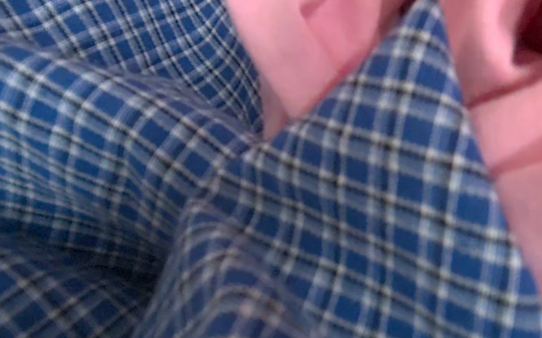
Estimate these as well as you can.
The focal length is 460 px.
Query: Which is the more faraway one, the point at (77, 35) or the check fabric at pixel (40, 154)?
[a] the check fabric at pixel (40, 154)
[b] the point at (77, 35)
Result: [b]
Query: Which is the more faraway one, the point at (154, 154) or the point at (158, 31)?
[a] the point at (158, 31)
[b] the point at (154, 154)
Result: [a]
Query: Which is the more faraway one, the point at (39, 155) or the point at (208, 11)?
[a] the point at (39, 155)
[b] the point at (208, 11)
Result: [b]
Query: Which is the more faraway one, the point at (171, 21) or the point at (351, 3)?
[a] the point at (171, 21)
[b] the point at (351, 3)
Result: [a]
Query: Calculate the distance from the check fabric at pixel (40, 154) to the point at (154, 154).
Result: 0.021 meters
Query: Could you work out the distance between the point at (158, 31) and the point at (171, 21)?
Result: 0.004 meters
